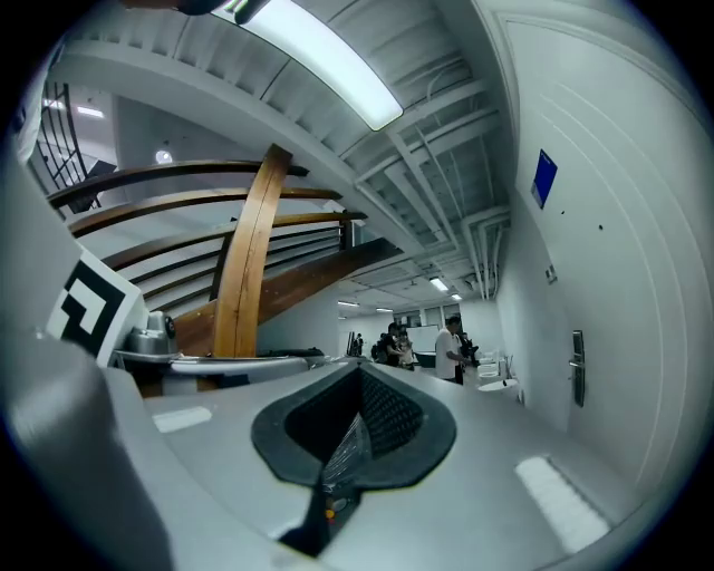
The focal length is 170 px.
please estimate depth for the point at (335, 296)
1: 5.60m 2: 2.75m
2
Which is farther out, the point at (252, 139) or the point at (395, 223)?
1: the point at (252, 139) 2: the point at (395, 223)
2
hey which is further back, the point at (413, 234) or the point at (336, 151)
1: the point at (413, 234) 2: the point at (336, 151)
1
Depth reading at the point at (348, 155)?
1: 3.73m 2: 1.08m 3: 2.01m 4: 0.58m
2
What's the depth of the point at (426, 240) in this frame?
1: 0.84m 2: 3.30m 3: 2.09m 4: 1.33m
3
Measure the straight-line distance from the point at (395, 223) to the point at (336, 151).
1: 1.53m 2: 0.84m
2
Work out how far the point at (348, 155) is from the point at (426, 240).
1: 8.95m 2: 1.43m 3: 2.64m 4: 4.86m
2
